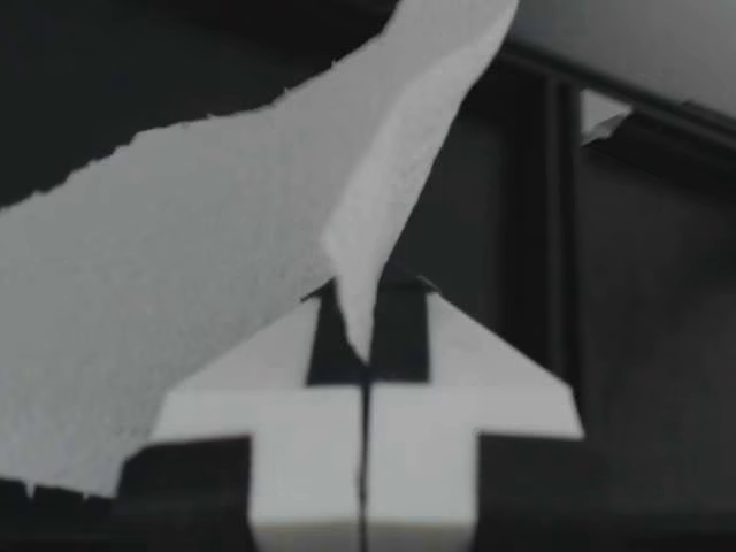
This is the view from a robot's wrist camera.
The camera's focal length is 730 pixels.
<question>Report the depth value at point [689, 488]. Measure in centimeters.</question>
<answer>Its depth is about 27.4 cm.</answer>
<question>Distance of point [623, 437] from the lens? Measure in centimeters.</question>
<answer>Around 27.7 cm.</answer>
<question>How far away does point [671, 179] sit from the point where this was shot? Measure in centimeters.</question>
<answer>That's 37.5 cm.</answer>
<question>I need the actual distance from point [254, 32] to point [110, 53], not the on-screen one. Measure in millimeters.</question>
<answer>About 63 mm, straight-line.</answer>
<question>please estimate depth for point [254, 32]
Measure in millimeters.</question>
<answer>I'd estimate 325 mm.</answer>
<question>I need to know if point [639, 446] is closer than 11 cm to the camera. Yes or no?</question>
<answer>No.</answer>
